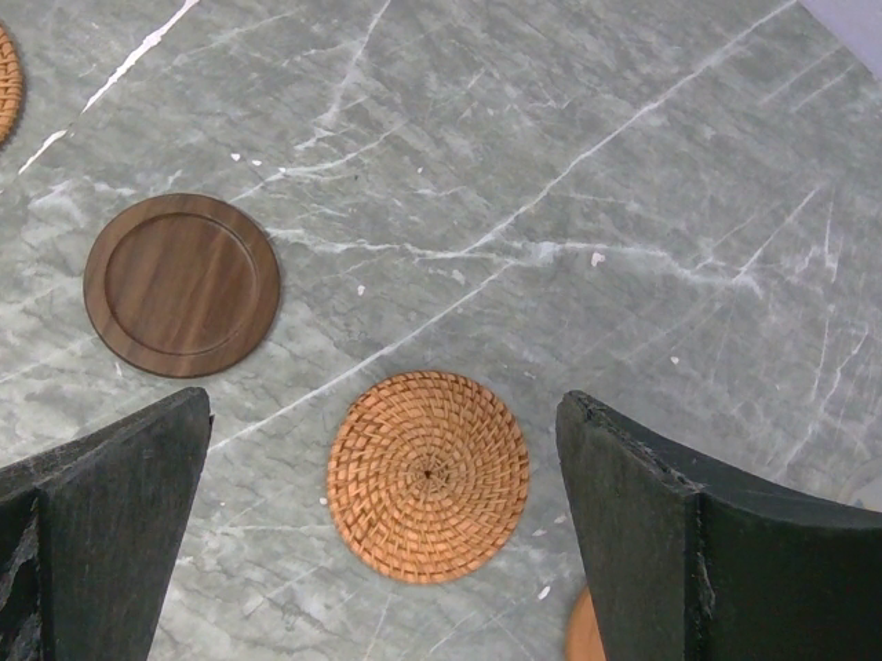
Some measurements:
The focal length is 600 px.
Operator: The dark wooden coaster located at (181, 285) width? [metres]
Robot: 0.089
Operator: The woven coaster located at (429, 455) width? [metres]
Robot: 0.106
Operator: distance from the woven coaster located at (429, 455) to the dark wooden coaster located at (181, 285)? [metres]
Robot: 0.149
